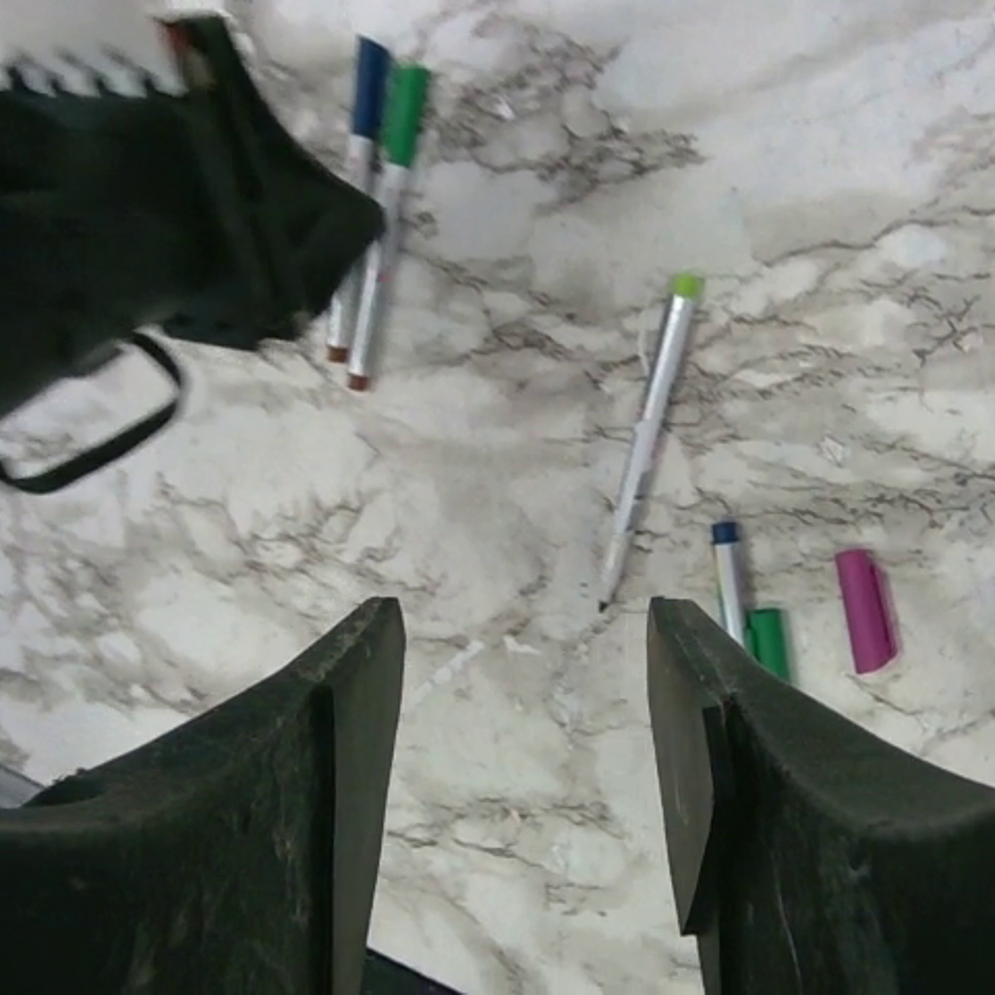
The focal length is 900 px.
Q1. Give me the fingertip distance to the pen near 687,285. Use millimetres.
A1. 211

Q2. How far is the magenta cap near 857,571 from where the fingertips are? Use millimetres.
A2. 190

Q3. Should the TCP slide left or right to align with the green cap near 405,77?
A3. left

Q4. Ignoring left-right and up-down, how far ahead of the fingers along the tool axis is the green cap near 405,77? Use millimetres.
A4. 301

